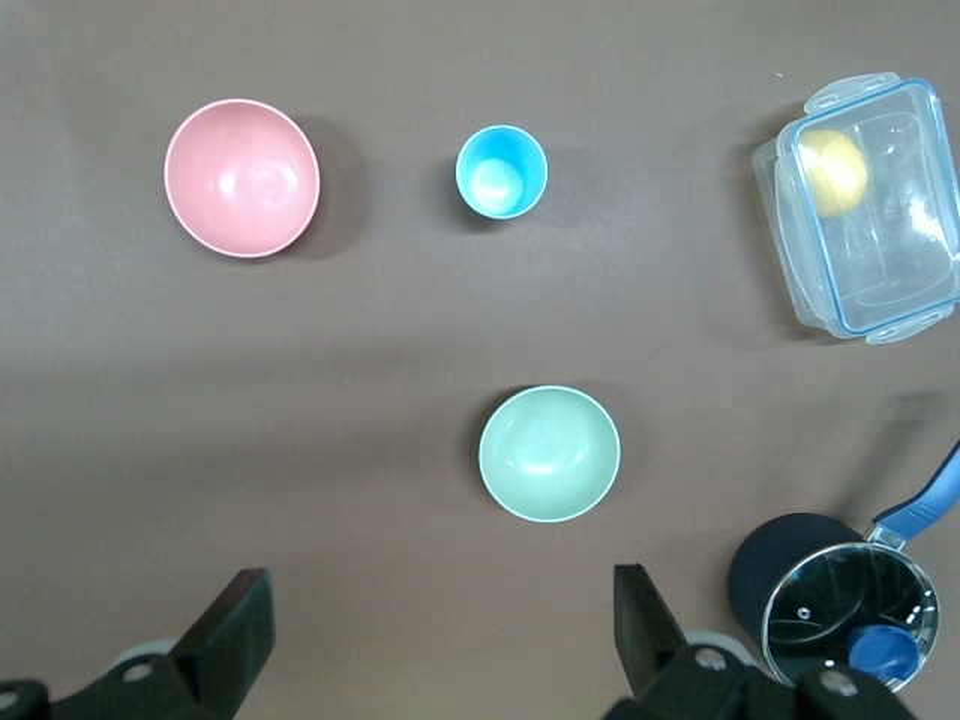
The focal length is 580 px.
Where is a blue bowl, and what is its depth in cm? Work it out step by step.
Position in the image: (501, 164)
Edge pixels: (501, 125), (501, 218)
Apparent size = 218 − 125 = 93 px
Actual size ≈ 8.9 cm
Depth = focal length × actual size / apparent size = 580 × 8.9 / 93 = 55.5 cm
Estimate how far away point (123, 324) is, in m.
0.571
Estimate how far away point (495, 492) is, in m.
0.570
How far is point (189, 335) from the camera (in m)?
0.575
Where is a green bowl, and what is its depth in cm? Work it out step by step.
Position in the image: (548, 441)
Edge pixels: (479, 453), (620, 453)
Apparent size = 620 − 479 = 141 px
Actual size ≈ 14.0 cm
Depth = focal length × actual size / apparent size = 580 × 14.0 / 141 = 57.6 cm
